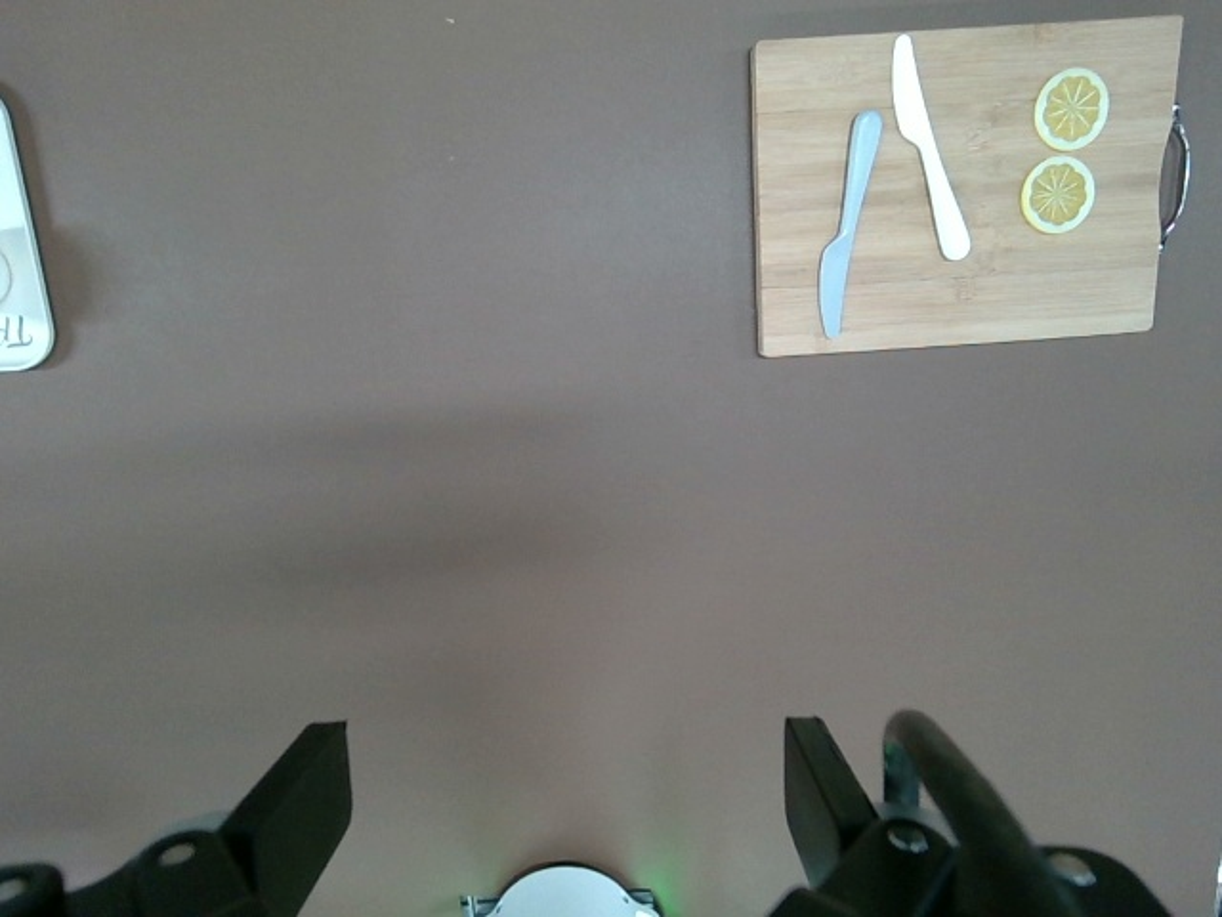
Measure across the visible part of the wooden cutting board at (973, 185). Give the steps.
True size ≈ 33.2 cm
Edge pixels: (757, 199), (1159, 174)
Size in pixels = √((1159 − 757)² + (199 − 174)²) = 403 px
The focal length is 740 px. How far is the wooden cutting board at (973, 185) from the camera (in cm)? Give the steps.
Distance = focal length × true size / size in pixels = 740 × 33.2 / 403 = 61.0 cm
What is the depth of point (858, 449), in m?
0.640
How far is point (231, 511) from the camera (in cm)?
63.2
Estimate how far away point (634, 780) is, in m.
0.701
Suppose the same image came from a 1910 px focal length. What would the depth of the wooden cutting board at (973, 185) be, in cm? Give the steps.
Distance = focal length × true size / size in pixels = 1910 × 33.2 / 403 = 157.3 cm
